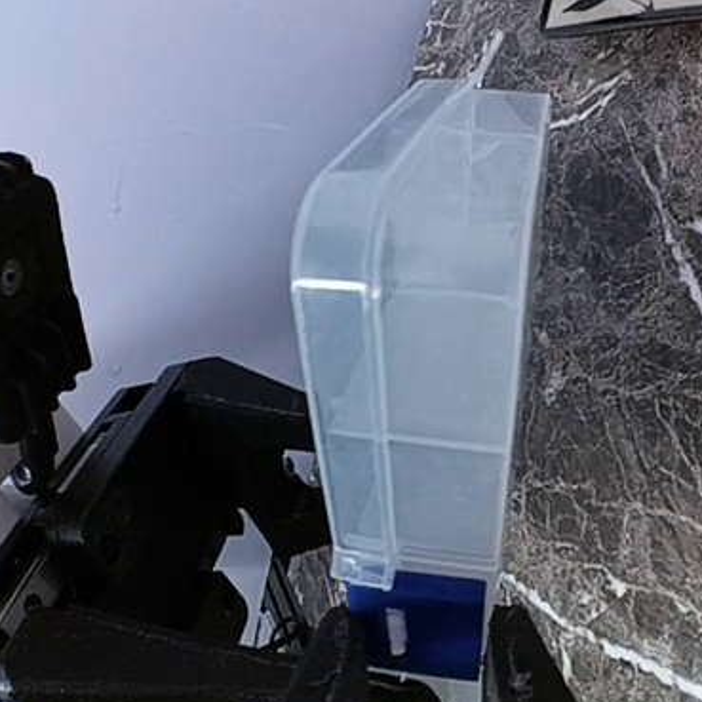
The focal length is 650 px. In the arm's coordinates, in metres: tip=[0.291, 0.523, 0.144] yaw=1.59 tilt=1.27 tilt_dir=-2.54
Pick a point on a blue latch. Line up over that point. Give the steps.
Blue latch: pixel (411, 623)
Where the gripper would land: (426, 635)
Error right in the image ≈ 0.008 m, after correcting for the viewing angle (in raw pixels, the point is left of the landing spot)
Error up in the image ≈ 0.002 m
Image right, in the arm's axes = (cos(yaw), sin(yaw)) = (cos(1.59), sin(1.59)) = (-0.019, 1.000)
Image up, in the arm's axes = (-sin(yaw), cos(yaw)) = (-1.000, -0.019)
Move = error right × image right + error up × image up = 0.008 × (-0.019, 1.000) + 0.002 × (-1.000, -0.019) = (-0.002, 0.008) m
Target = tip + move = (0.291, 0.523) + (-0.002, 0.008) = (0.289, 0.531) m
Length of the move = √((-0.002)² + 0.008²) = 0.008 m
Lined up before the move (within 0.02 m)? 0.008 < 0.02, so yes
